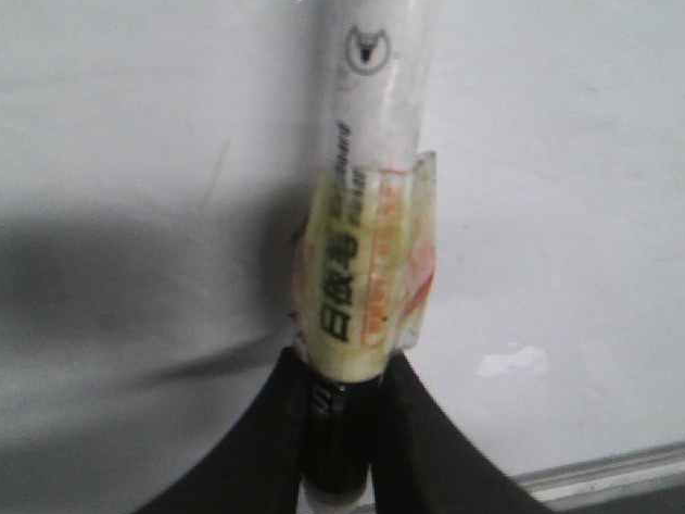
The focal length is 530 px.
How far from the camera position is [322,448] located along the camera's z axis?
9.8cm

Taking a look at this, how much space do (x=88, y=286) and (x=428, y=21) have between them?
90mm

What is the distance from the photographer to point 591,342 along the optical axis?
0.525ft

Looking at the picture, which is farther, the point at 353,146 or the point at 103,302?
the point at 103,302

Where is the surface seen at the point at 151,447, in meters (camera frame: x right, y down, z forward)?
(-0.052, 0.051, 0.148)

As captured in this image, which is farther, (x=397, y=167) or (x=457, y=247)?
(x=457, y=247)

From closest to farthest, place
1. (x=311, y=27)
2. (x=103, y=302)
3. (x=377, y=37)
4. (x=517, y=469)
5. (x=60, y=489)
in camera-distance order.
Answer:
(x=377, y=37), (x=311, y=27), (x=103, y=302), (x=60, y=489), (x=517, y=469)

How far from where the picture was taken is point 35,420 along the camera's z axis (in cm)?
13.7

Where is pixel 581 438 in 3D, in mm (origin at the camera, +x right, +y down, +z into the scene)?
(80, 61, 184)

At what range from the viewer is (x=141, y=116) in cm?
10.5

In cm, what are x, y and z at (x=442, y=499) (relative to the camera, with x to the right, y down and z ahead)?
(1.2, 2.9, 6.6)

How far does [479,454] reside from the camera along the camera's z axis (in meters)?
0.078

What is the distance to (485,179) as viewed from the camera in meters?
0.125

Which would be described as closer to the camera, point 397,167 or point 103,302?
point 397,167

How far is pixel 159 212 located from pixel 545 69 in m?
0.088

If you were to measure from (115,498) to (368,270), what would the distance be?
11.7 cm

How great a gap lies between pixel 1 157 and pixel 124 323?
0.144 feet

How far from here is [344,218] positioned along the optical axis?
0.280 ft

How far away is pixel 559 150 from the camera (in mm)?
124

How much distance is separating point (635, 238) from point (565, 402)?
6.0cm

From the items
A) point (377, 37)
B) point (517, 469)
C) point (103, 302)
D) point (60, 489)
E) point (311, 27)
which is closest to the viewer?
point (377, 37)

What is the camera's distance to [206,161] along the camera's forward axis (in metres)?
0.112
